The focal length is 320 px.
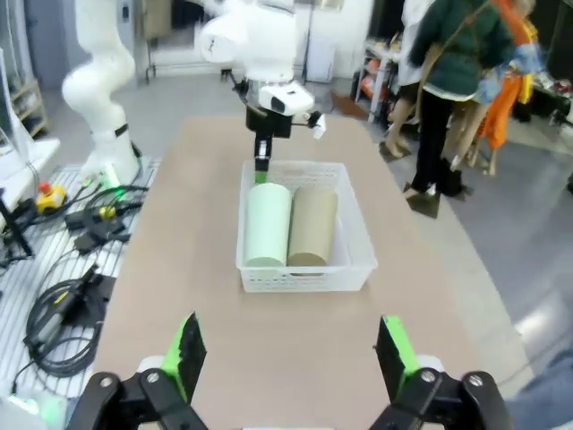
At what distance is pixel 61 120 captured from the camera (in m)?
2.865

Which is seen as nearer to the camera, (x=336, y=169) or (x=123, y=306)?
(x=123, y=306)

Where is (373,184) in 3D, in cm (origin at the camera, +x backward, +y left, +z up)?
(-76.2, -20.8, 10.2)

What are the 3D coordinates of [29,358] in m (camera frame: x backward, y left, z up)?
(-0.480, 0.539, -0.277)

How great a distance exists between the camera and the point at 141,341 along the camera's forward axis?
0.428m

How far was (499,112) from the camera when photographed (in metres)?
2.172

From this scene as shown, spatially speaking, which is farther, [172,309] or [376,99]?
[376,99]

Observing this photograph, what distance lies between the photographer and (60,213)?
0.776m

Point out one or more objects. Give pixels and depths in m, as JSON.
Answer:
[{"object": "basket", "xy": [304, 279], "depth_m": 0.492}]

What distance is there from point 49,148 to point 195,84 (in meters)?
2.953

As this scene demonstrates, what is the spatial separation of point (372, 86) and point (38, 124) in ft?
11.606

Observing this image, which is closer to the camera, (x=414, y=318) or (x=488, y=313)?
(x=414, y=318)

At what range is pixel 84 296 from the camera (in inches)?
23.90

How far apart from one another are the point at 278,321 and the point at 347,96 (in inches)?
137.30

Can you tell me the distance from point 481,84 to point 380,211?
1719 millimetres

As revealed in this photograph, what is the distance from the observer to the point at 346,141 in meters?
0.911

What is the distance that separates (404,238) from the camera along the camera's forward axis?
62.9 cm

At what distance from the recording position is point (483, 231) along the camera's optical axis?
1.989 meters
